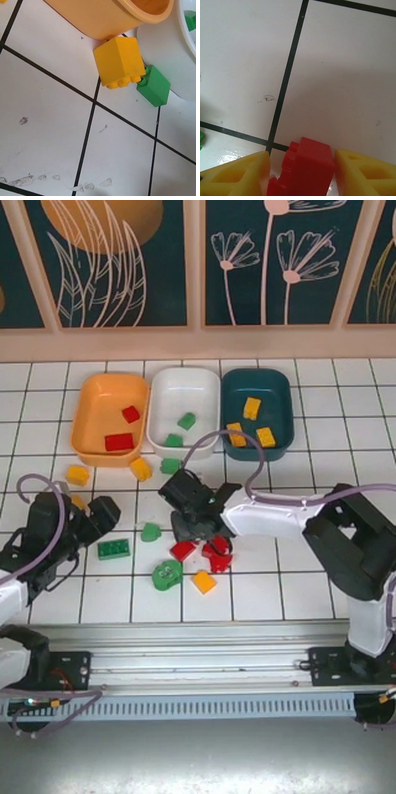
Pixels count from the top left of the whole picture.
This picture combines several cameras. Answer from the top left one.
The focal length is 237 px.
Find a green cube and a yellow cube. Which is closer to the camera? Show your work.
Green cube: at (152, 85), depth ≈ 26.5 cm
Yellow cube: at (120, 61), depth ≈ 21.7 cm
Depths: 21.7 < 26.5
Closer: yellow cube
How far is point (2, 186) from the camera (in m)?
0.166
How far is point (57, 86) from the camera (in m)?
0.207
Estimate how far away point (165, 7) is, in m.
0.210
